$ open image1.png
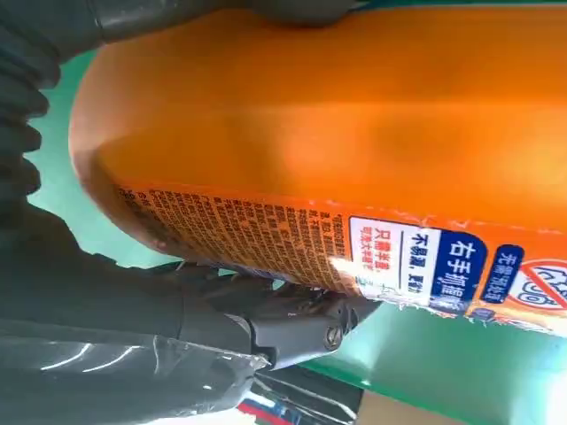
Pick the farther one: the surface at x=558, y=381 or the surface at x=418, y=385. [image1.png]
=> the surface at x=418, y=385
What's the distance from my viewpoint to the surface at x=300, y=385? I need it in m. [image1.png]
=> about 0.672 m
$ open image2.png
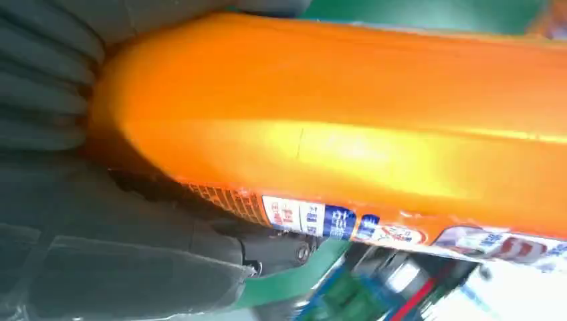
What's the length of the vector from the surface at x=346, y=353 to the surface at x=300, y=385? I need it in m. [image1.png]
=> about 0.238 m
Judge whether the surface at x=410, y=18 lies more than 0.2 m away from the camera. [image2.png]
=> yep
